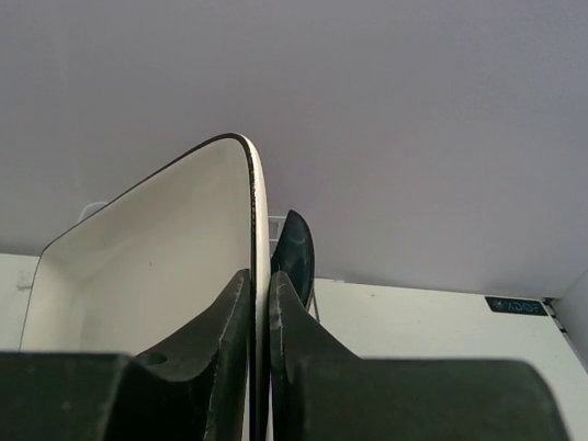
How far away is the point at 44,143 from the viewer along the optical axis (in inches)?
20.28

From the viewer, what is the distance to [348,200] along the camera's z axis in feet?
1.99

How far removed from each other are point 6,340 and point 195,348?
0.56 meters

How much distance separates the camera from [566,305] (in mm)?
768

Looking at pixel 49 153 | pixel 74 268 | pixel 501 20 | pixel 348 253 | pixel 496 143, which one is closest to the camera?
pixel 74 268

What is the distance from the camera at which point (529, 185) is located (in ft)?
2.00

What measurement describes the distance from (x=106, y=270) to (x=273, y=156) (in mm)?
308

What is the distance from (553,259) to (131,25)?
70.4 cm

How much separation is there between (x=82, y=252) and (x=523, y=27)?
0.48 metres

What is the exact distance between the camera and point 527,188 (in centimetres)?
61.2

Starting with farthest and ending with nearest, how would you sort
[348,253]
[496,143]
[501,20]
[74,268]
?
[348,253] → [496,143] → [501,20] → [74,268]

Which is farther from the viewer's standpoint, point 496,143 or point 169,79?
point 496,143

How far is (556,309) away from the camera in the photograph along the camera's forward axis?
0.78 metres

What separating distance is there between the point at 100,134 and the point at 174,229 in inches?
13.17

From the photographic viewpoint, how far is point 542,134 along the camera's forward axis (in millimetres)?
555

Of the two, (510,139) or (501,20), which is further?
(510,139)

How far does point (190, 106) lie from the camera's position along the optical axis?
501 mm

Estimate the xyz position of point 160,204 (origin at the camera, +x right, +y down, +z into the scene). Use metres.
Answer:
(-0.079, -0.009, 0.254)

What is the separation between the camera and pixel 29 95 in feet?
1.55

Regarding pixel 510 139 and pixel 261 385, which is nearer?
pixel 261 385

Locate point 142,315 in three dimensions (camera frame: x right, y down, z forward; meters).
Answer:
(-0.091, 0.057, 0.253)

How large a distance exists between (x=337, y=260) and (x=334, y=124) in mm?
237

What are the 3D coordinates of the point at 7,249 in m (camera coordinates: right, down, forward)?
(-0.424, 0.043, 0.614)
